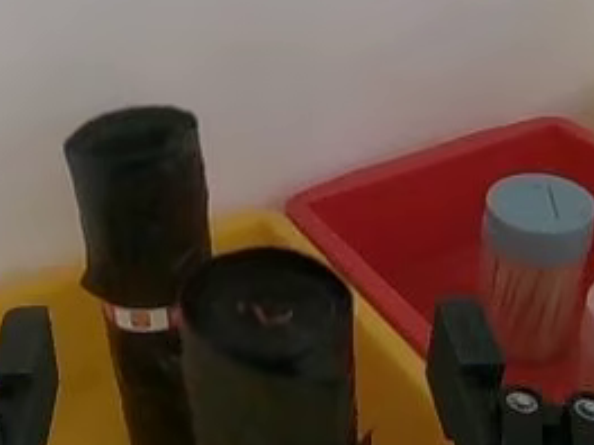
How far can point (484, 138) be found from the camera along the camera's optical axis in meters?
0.509

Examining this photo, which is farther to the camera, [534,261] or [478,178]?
[478,178]

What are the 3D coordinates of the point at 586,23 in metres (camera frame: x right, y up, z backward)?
(0.166, 0.115, -0.529)

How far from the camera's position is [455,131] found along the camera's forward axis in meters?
0.511

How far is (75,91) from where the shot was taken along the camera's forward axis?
1.222ft

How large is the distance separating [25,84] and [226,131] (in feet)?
0.338

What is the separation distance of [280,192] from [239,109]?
5.6cm

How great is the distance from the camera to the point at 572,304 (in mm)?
432

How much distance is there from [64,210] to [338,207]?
14.6 centimetres

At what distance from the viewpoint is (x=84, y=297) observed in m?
0.402

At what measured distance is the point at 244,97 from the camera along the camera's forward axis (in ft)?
1.384

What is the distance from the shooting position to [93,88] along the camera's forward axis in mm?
376

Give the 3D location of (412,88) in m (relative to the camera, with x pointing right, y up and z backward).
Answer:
(0.061, 0.071, -0.480)

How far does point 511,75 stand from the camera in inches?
20.27

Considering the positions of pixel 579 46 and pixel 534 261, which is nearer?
pixel 534 261

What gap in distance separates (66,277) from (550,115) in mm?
309

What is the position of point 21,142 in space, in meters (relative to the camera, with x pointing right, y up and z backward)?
(-0.117, 0.034, -0.368)

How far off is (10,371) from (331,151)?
1.085 ft

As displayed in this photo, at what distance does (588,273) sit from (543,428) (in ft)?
1.177

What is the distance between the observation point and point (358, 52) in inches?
17.67
